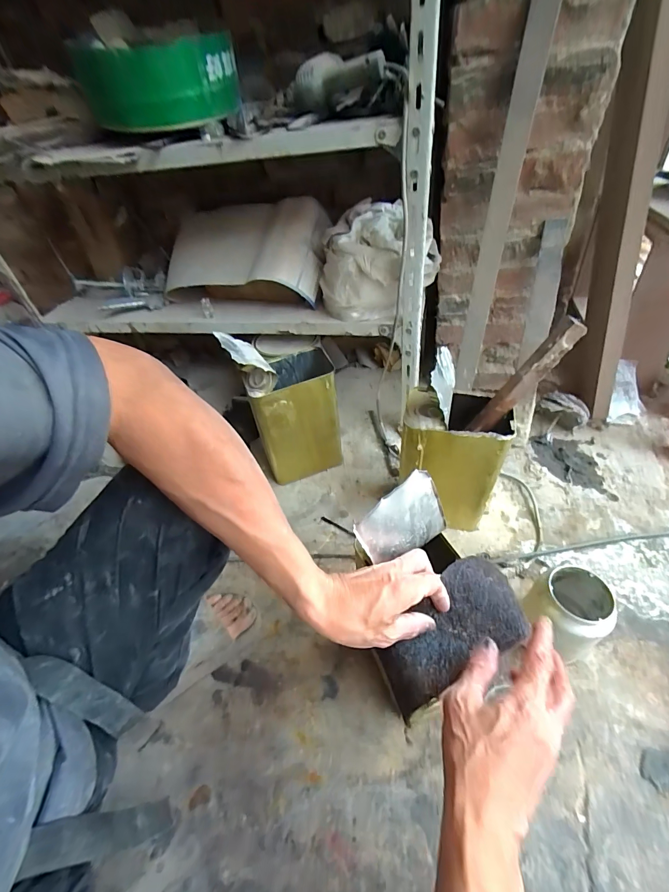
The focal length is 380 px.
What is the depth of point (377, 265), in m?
0.722
